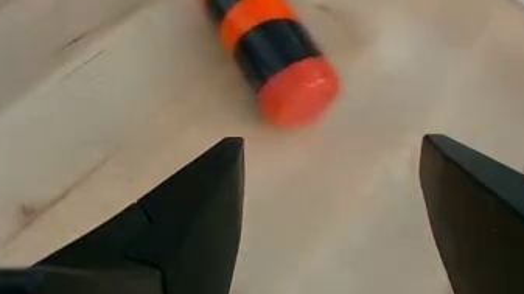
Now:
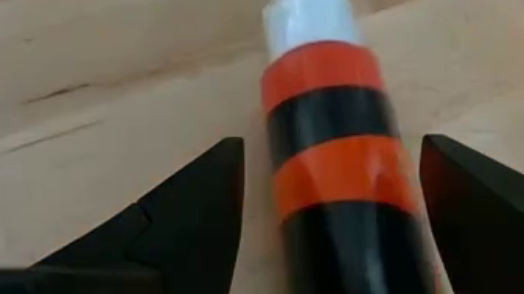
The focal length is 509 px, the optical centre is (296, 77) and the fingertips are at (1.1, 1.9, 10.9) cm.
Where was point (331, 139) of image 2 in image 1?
[239, 0]
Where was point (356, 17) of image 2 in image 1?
out of view
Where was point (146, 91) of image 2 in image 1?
[124, 24]
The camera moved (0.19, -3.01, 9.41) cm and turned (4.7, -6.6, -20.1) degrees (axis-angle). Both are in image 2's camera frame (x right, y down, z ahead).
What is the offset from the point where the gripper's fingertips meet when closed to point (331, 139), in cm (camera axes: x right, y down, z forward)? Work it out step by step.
Same point in image 1: (239, 0)
Lens distortion: small
With the camera's turn undone = (239, 0) rotated by (-4.7, 6.6, 20.1) degrees = (319, 37)
Disparity in y = 37 - 139 = -102 px
Pixels from centre = 37 - 77 = -40 px
Depth = (focal length * move down - pixels from centre * move ahead) / disparity = (509 * (-3.01) - (-40) * 9.41) / (-102) = (-1532.09 - (-376.4)) / (-102) = -1155.69 / (-102) = 11.3 cm
Right of the camera = (x - centre x) * depth / focal length = (331 - 296) * 11.3 / 509 = 0.8 cm
Down from the camera = (y - centre y) * depth / focal length = (139 - 77) * 11.3 / 509 = 1.4 cm
Offset = (right, down, depth) - fingertips = (0.8, 1.4, 11.3) - (1.1, 1.9, 10.9) = (-0.3, -0.5, 0.4) cm
Between the fingers? maybe
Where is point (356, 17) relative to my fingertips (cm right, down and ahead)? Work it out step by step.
Same point in image 1: out of view, so can't triangulate
Estimated depth ~ 18.0 cm
Right of the camera = (x - centre x) * depth / focal length = (356 - 296) * 18.0 / 509 = 2.1 cm
Down from the camera = (y - centre y) * depth / focal length = (17 - 77) * 18.0 / 509 = -2.1 cm
Offset = (right, down, depth) - fingertips = (2.1, -2.1, 18.0) - (1.1, 1.9, 10.9) = (1.0, -4.0, 7.1) cm
Between the fingers? no
